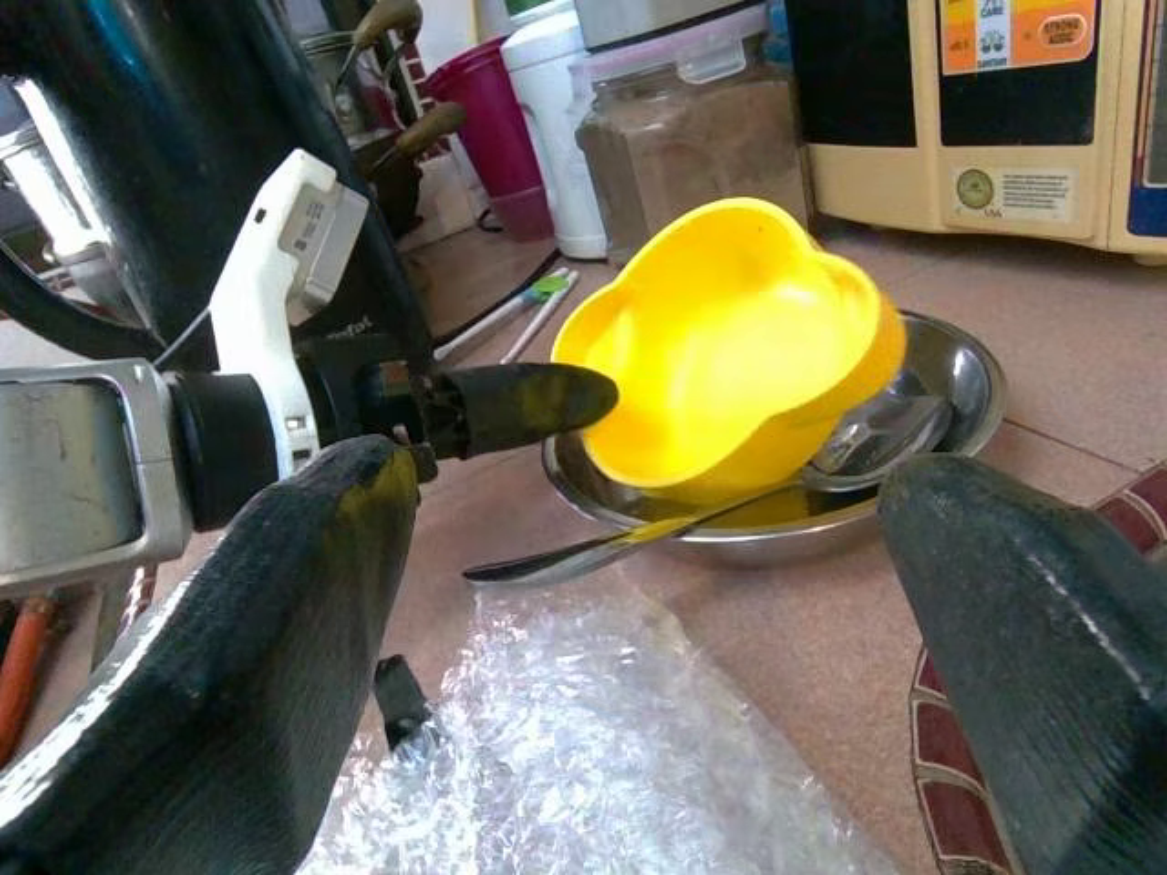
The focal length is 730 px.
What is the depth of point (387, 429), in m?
0.22
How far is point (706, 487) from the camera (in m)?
0.23
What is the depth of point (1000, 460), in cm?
24.3
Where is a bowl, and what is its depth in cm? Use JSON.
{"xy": [732, 345], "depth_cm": 27.2}
